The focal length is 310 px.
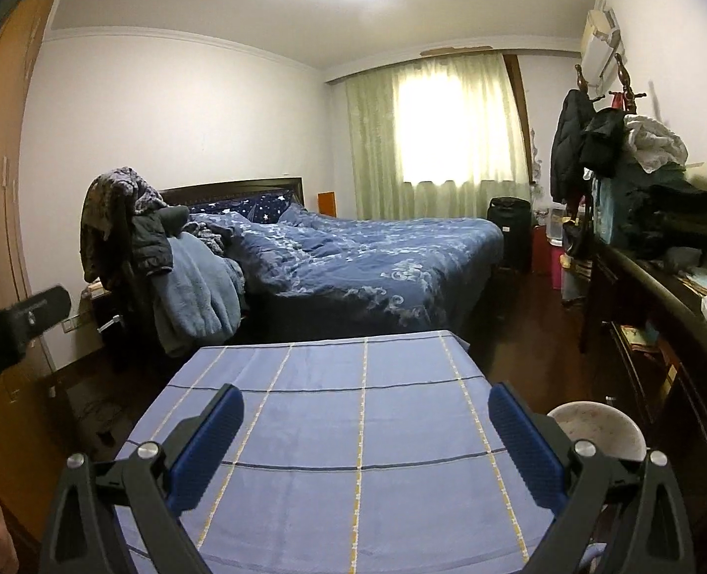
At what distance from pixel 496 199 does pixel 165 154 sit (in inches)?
119.58

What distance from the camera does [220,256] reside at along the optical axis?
1.040 metres

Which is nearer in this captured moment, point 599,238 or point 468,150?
point 599,238

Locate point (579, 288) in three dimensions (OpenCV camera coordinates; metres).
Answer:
(1.638, -0.004, 1.769)

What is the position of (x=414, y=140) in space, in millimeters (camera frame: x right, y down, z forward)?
(679, -1692, 3174)

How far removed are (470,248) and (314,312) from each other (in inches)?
28.05

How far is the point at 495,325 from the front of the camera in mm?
1743

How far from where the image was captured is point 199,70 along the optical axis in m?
1.976

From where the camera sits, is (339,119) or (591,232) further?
(339,119)

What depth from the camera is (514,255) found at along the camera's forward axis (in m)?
2.652

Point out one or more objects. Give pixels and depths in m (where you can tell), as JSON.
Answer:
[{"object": "white stool", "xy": [599, 430], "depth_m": 0.401}, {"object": "dark sideboard", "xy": [664, 287]}, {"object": "blue checked tablecloth", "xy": [357, 415], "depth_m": 0.402}]

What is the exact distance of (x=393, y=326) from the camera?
77.7 centimetres

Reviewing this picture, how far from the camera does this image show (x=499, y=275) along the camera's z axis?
2.732 meters

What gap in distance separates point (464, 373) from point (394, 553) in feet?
1.087

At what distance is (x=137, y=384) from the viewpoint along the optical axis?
1.351 metres

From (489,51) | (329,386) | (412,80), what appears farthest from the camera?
(412,80)

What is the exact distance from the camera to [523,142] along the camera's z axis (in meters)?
2.546

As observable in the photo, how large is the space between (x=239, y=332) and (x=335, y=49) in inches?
133.08
